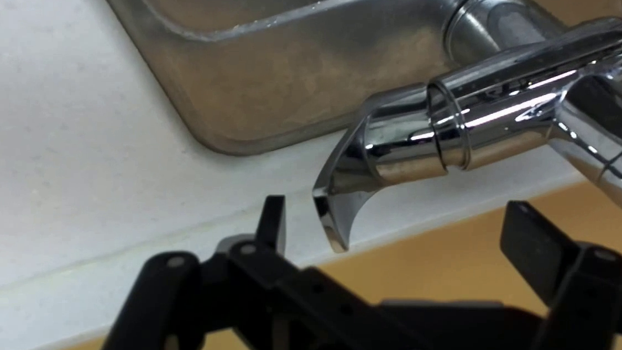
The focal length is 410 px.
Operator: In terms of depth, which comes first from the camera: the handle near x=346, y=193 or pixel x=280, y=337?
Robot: pixel x=280, y=337
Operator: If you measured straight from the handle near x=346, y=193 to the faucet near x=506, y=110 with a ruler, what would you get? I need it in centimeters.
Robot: 8.1 cm
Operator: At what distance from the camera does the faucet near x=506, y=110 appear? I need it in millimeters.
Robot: 180 mm
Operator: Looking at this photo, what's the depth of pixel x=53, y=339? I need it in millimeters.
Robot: 293 mm
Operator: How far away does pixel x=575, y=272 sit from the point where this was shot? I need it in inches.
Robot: 3.9 in
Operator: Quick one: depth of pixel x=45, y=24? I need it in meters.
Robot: 0.166 m
